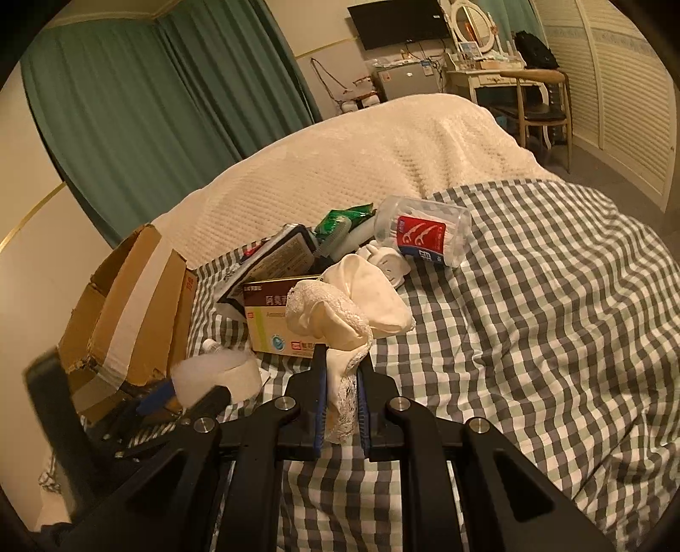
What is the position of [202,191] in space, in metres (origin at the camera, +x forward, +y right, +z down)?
(0.621, -0.378, -0.260)

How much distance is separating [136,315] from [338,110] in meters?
2.17

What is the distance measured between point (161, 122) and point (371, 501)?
6.842 ft

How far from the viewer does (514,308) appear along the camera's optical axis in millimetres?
188

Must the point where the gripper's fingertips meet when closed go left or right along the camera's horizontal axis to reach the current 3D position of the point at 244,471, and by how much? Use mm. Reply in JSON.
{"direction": "left", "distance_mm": 23}

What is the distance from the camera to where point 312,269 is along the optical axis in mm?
298

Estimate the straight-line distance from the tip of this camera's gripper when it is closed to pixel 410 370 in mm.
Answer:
84

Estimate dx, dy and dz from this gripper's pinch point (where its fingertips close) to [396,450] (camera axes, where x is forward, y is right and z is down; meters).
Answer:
(-0.067, 0.015, 0.010)

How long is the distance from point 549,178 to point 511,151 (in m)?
0.09

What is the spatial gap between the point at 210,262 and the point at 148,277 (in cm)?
14.2

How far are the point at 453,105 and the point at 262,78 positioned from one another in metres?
1.99

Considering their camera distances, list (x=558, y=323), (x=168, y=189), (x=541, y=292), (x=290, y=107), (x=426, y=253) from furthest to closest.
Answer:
(x=290, y=107) > (x=168, y=189) > (x=426, y=253) > (x=541, y=292) > (x=558, y=323)

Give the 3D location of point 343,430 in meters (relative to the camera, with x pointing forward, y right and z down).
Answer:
(0.110, 0.001, 0.068)

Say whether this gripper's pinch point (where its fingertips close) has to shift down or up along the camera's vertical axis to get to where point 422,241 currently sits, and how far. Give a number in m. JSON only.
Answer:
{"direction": "up", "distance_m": 0.076}

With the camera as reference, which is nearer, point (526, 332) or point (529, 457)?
point (529, 457)

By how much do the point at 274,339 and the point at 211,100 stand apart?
2466mm

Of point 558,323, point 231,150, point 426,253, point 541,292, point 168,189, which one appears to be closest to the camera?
point 558,323

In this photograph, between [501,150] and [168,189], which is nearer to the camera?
[501,150]

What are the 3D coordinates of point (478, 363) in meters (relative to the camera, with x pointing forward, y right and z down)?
(0.184, 0.111, 0.063)

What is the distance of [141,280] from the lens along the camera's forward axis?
274 millimetres

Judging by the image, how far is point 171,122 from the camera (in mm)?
1321

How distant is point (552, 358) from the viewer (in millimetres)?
145

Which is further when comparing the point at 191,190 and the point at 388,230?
the point at 191,190

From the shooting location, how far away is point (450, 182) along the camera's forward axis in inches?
12.23

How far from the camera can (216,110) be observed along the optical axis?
5.786 feet

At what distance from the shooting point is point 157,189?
3.976ft

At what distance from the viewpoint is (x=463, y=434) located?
0.204 ft
